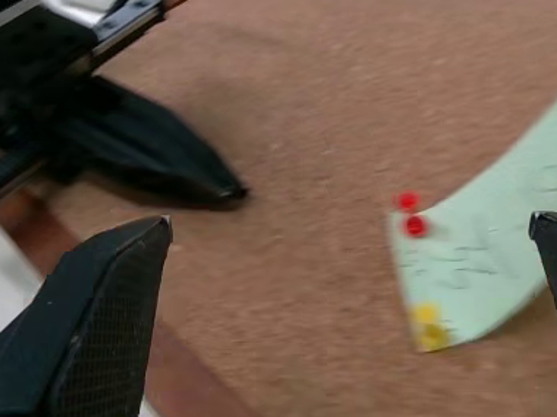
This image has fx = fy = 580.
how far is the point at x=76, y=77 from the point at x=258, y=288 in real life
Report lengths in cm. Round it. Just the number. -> 11
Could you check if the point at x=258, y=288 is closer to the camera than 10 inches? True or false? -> true
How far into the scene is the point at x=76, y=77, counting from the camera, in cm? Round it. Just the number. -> 21
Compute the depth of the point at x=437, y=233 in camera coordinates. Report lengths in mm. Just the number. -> 179
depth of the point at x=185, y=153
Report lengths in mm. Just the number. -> 204
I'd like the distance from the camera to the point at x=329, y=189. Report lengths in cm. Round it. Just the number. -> 20
